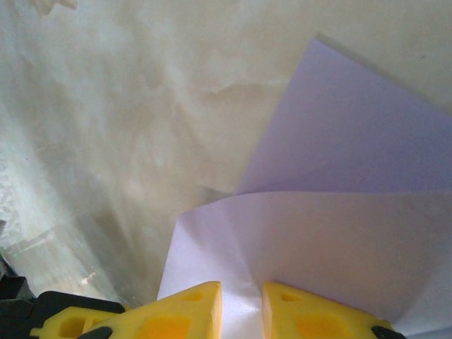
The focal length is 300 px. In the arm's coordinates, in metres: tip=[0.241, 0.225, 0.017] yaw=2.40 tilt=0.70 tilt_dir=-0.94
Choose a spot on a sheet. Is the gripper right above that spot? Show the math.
Sheet: pixel (339, 227)
Spot straight below the gripper: (247, 293)
Gap right in the picture ≈ 0.026 m
Gap up in the picture ≈ 0.031 m
Picture right, in the arm's axes = (cos(yaw), sin(yaw)) = (cos(2.40), sin(2.40)) = (-0.737, 0.675)
Picture up, in the arm's axes = (-sin(yaw), cos(yaw)) = (-0.675, -0.737)
Move = gap right × picture right + gap up × picture up = 0.026 × (-0.737, 0.675) + 0.031 × (-0.675, -0.737) = (-0.040, -0.005) m
Goal = tip + move = (0.241, 0.225) + (-0.040, -0.005) = (0.201, 0.220) m
Length of the move = √((-0.040)² + (-0.005)²) = 0.040 m
Lined up (within 0.02 m)? 0.040 ≥ 0.02, so no
